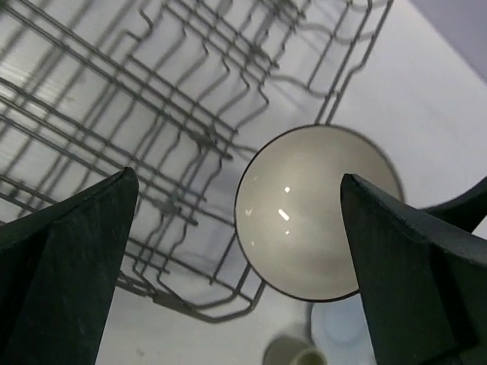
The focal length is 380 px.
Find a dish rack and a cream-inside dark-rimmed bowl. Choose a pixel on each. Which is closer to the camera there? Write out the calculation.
Dish rack: at (152, 35), depth ≈ 40.1 cm
Cream-inside dark-rimmed bowl: at (292, 239), depth ≈ 27.3 cm
Depths: 27.3 < 40.1
Closer to the camera: cream-inside dark-rimmed bowl
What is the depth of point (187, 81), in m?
0.42
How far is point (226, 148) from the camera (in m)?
0.44
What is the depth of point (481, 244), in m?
0.08
